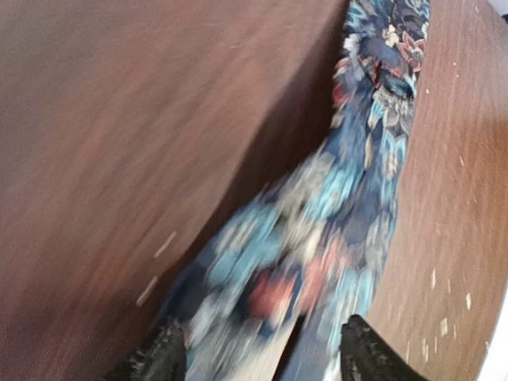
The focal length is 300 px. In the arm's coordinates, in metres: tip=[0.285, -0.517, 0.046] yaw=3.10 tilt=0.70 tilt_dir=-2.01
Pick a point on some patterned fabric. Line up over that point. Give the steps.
Patterned fabric: pixel (329, 203)
Where the gripper would land: (242, 313)
Error right in the picture ≈ 0.032 m
Error up in the picture ≈ 0.047 m
Picture right, in the arm's axes = (cos(yaw), sin(yaw)) = (cos(3.10), sin(3.10)) = (-0.999, 0.042)
Picture up, in the arm's axes = (-sin(yaw), cos(yaw)) = (-0.042, -0.999)
Move = error right · picture right + error up · picture up = 0.032 · (-0.999, 0.042) + 0.047 · (-0.042, -0.999) = (-0.034, -0.046) m
Target = tip + move = (0.285, -0.517) + (-0.034, -0.046) = (0.251, -0.563) m
Distance to move = √((-0.034)² + (-0.046)²) = 0.057 m
Lined up already (within 0.02 m)? 0.057 ≥ 0.02, so no
